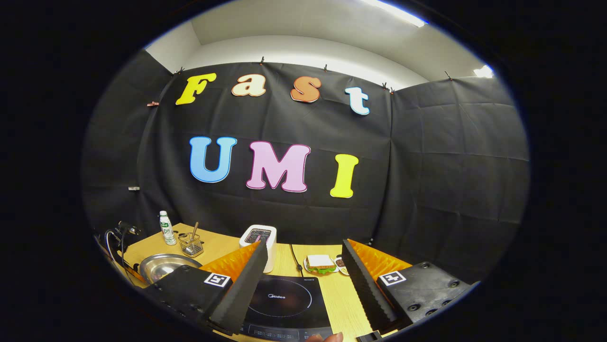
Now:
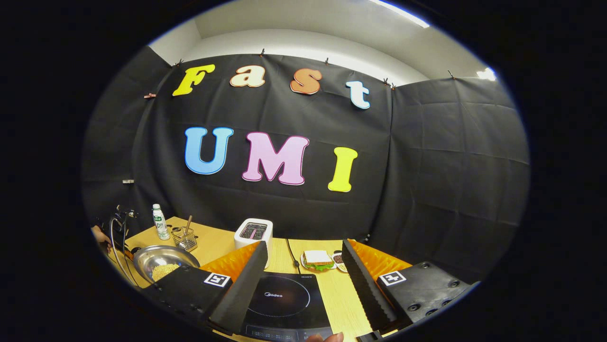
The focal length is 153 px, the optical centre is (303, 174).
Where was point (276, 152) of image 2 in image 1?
[278, 160]
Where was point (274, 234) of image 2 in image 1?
[278, 240]
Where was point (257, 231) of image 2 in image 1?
[261, 237]
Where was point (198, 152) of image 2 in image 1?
[203, 161]
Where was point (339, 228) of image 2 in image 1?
[342, 233]
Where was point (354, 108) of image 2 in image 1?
[354, 115]
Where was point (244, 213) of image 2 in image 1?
[249, 220]
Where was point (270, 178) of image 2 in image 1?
[273, 186]
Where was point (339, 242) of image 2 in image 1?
[340, 244]
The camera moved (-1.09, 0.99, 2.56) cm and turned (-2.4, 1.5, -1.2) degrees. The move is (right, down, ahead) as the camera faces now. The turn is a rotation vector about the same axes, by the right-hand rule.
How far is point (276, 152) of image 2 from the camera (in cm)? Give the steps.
Same point in image 1: (278, 160)
Lens distortion: small
With the camera's turn undone = (278, 160) rotated by (2.4, -1.5, 1.2) degrees = (274, 153)
Parallax in x = 274 - 276 = -2 px, too small to triangulate
Estimated depth ≈ 87.3 cm
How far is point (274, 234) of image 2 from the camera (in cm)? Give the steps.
Same point in image 1: (278, 240)
Lens distortion: too large to triangulate
Estimated depth ≈ 88.0 cm
